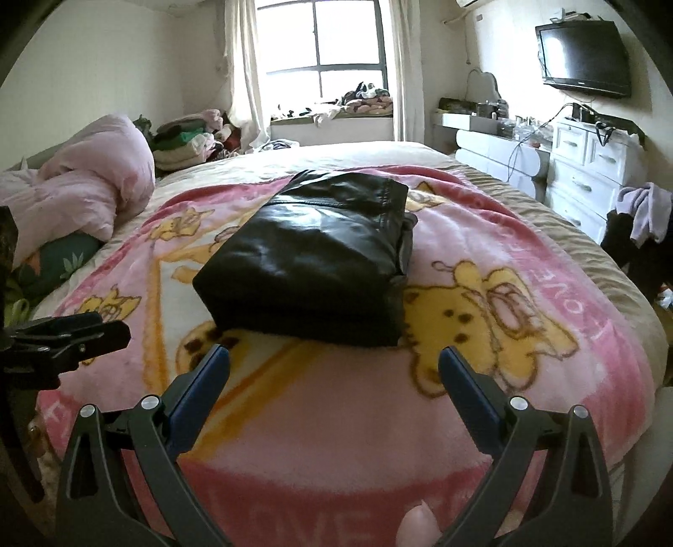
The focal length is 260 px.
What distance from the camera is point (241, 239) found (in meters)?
0.267

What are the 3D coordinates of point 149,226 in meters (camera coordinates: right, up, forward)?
(-0.557, 0.152, 0.623)

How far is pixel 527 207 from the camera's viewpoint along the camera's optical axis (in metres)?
0.503

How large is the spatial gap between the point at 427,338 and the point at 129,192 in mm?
1066

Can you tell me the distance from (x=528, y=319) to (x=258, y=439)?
0.901 feet

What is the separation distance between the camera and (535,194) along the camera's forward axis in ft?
3.644

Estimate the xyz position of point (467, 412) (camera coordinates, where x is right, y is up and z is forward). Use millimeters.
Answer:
(48, -49, 75)

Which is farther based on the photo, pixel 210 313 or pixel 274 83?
pixel 274 83

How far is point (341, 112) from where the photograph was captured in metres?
2.461

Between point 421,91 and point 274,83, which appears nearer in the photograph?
point 421,91

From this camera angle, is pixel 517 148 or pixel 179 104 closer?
pixel 517 148

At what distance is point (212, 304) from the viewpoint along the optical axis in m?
0.257

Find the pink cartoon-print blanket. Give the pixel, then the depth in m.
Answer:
(536,333), 0.192 m

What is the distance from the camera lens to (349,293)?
0.197 meters

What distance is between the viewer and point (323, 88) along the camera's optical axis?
2663mm

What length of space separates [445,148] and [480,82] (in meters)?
0.948

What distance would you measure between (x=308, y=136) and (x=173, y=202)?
7.484ft

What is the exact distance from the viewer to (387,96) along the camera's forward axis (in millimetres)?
2347
